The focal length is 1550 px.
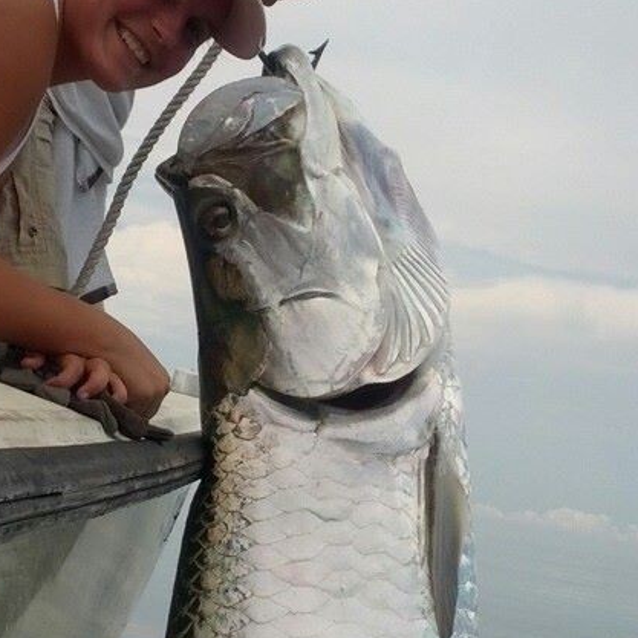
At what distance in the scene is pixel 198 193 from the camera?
2382 mm

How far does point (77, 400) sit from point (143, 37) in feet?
2.62

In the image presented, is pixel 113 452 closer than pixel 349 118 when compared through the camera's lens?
Yes

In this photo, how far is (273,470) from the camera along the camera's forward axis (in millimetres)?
2291

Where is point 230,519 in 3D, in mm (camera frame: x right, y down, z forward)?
(-131, 295, 2278)

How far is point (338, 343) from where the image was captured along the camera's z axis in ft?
7.67

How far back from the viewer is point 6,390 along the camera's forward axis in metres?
2.11

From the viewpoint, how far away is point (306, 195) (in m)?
2.37

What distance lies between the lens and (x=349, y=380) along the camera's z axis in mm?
2325

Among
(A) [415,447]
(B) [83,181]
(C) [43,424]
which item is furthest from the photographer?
(B) [83,181]

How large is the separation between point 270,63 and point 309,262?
1.27ft

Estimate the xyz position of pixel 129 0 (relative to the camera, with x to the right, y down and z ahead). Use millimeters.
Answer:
(-332, -559, 2699)

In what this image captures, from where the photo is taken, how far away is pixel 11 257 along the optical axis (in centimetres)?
321

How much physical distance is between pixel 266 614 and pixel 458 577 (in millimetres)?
299

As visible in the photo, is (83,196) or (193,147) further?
(83,196)

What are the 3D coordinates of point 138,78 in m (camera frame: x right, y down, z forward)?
(-0.33, -0.44, 2.85)

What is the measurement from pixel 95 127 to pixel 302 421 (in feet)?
4.49

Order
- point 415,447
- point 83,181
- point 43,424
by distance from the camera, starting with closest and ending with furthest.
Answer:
point 43,424, point 415,447, point 83,181

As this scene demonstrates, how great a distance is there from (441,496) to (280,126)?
2.01 ft

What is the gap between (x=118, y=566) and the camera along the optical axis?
2587mm

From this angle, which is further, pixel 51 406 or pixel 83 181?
pixel 83 181

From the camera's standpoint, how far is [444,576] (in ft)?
7.43

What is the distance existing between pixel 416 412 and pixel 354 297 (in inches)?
7.7
